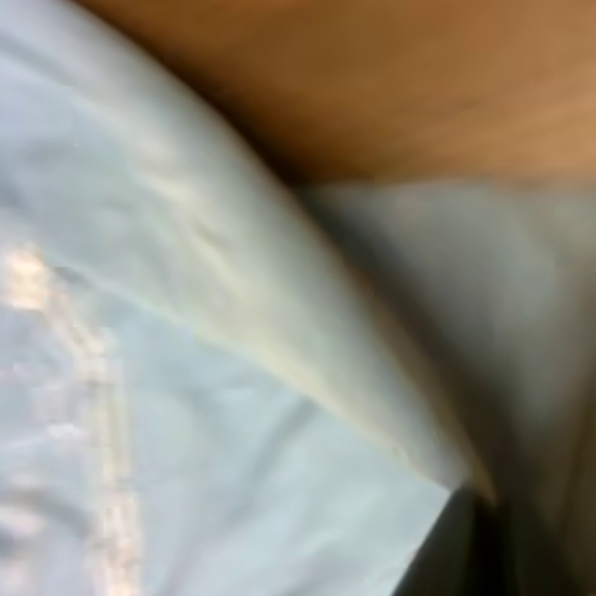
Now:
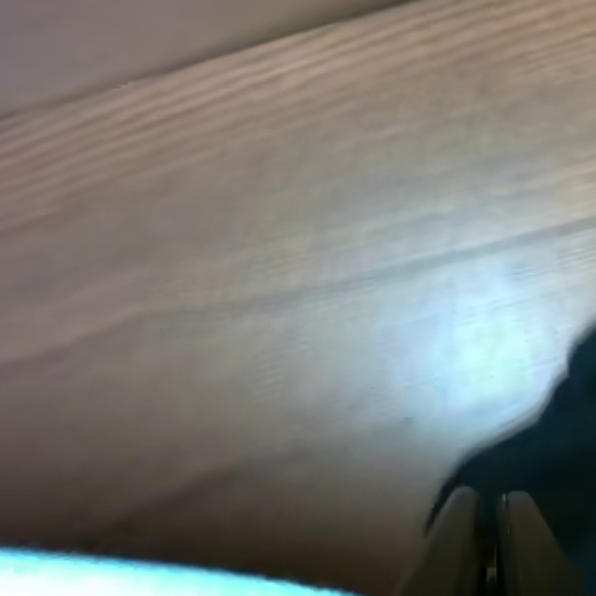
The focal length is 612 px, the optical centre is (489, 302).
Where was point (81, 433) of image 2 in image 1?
out of view
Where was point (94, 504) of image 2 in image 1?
[237, 2]
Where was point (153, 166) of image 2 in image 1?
out of view
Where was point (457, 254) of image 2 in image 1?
out of view
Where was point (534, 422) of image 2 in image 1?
out of view
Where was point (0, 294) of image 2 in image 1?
out of view
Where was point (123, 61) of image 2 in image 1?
out of view
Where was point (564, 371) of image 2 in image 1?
out of view
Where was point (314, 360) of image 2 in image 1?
out of view
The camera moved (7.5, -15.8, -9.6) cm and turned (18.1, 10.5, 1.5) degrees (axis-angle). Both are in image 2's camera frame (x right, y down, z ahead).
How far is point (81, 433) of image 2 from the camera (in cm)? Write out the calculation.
In image 1: out of view, so can't triangulate
Estimated depth ≈ 35.9 cm
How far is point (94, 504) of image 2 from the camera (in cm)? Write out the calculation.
In image 1: (237, 2)
Lens distortion: small
With the camera's turn undone = (237, 2) rotated by (-18.1, -10.5, -1.5) degrees = (121, 207)
Parallax in y = 207 − 504 = -297 px
Pixels from centre = 207 − 302 = -95 px
Depth = (focal length × move down − pixels from centre × move ahead) ÷ parallax = (612 × (-15.8) − (-95) × (-9.6)) ÷ (-297) = (-9669.6 − 912) ÷ (-297) = -10581.6 ÷ (-297) = 35.6 cm
